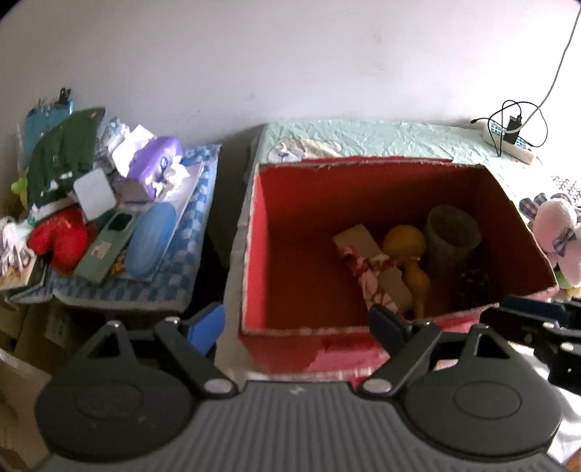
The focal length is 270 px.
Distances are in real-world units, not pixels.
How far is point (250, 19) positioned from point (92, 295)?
2.052 feet

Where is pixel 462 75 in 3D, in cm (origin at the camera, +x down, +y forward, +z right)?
(-42.8, 50.4, 42.3)

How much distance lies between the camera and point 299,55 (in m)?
0.51

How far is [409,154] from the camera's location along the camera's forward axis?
525 mm

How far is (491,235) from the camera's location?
28.4 cm

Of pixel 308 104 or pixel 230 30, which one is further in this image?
pixel 308 104

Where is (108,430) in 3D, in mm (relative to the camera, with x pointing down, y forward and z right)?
(40, 35, -40)

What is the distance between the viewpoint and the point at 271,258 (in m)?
0.36

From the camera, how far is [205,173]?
52.2cm

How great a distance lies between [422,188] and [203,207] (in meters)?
0.37

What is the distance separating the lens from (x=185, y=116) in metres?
0.61

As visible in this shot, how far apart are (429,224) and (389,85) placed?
17.13 inches

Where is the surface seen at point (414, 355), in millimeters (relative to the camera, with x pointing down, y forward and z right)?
(35, 72, 35)

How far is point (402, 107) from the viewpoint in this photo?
599 millimetres

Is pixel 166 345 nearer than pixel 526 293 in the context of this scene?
Yes

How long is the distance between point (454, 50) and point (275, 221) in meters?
0.61

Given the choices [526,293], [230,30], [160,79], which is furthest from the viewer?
[160,79]

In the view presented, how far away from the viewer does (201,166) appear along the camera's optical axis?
51.8cm

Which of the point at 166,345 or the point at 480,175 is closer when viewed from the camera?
the point at 166,345

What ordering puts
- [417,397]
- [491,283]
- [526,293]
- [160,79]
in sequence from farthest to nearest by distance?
[160,79]
[491,283]
[526,293]
[417,397]

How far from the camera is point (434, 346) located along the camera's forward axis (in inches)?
3.08

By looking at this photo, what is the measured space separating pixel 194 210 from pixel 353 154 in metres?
0.33

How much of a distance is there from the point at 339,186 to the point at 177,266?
0.26 metres
